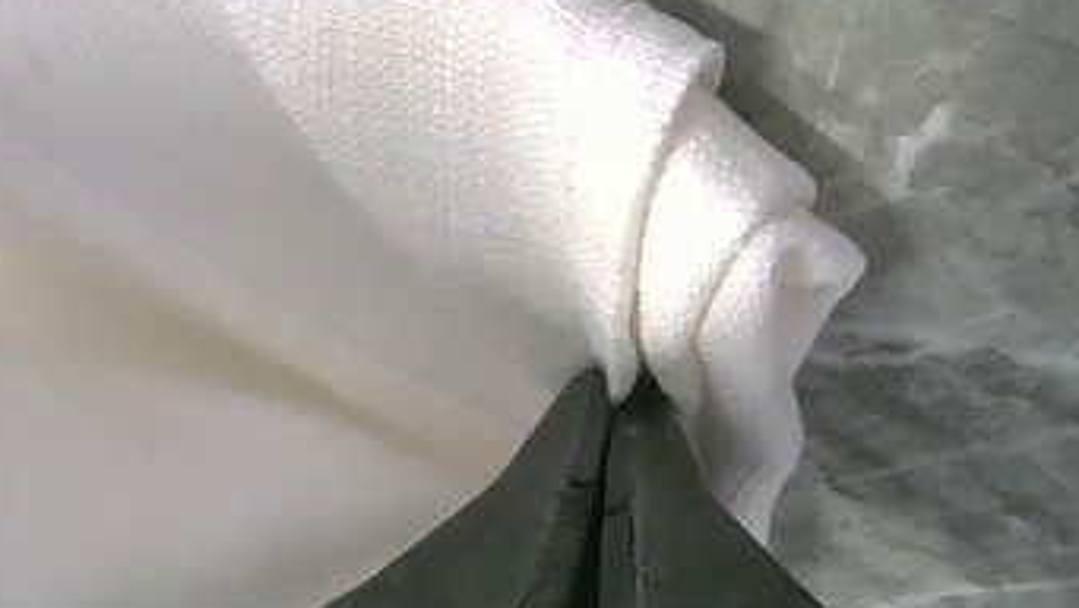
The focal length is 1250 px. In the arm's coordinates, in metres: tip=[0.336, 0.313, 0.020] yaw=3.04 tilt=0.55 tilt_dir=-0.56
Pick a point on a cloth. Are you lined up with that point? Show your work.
Cloth: pixel (295, 169)
Going straight down, the gripper lands at: (642, 377)
Offset right in the image ≈ -0.039 m
Offset up in the image ≈ 0.025 m
Image right, in the arm's axes = (cos(yaw), sin(yaw)) = (cos(3.04), sin(3.04)) = (-0.995, 0.101)
Image up, in the arm's axes = (-sin(yaw), cos(yaw)) = (-0.101, -0.995)
Move = offset right × image right + offset up × image up = -0.039 × (-0.995, 0.101) + 0.025 × (-0.101, -0.995) = (0.036, -0.029) m
Target = tip + move = (0.336, 0.313) + (0.036, -0.029) = (0.372, 0.284) m
Distance to move = √(0.036² + (-0.029)²) = 0.046 m
Lined up (within 0.02 m)? 0.046 ≥ 0.02, so no
